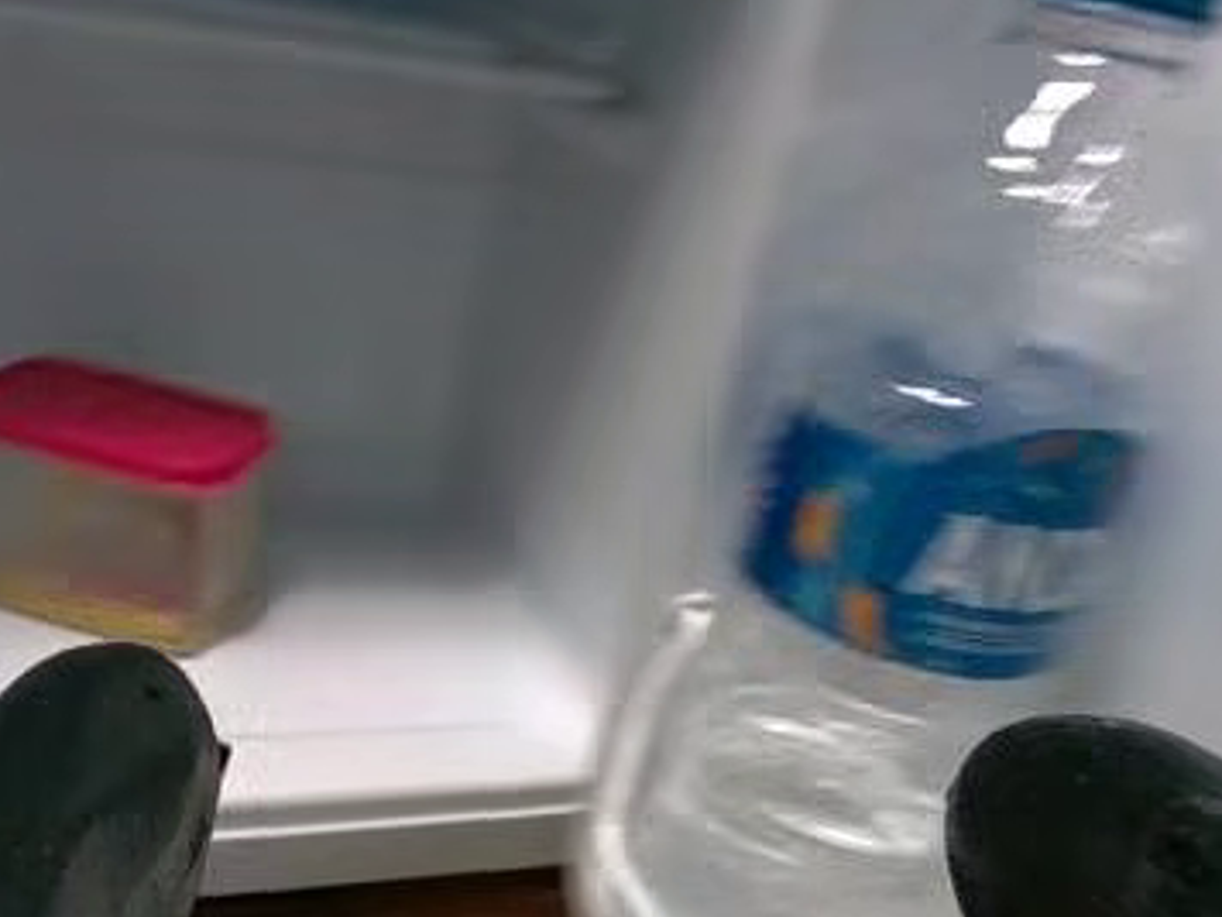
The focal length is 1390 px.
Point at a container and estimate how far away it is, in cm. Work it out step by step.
Pixel: (111, 485)
Edge pixels: (74, 625), (128, 374)
Apparent size = √((128 − 74)² + (625 − 374)²) = 257 px
Physical size ≈ 8.3 cm
Depth = focal length × physical size ÷ apparent size = 1390 × 8.3 ÷ 257 = 44.9 cm
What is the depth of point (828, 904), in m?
0.268
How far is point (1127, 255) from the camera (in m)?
0.223
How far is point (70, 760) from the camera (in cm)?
7.8
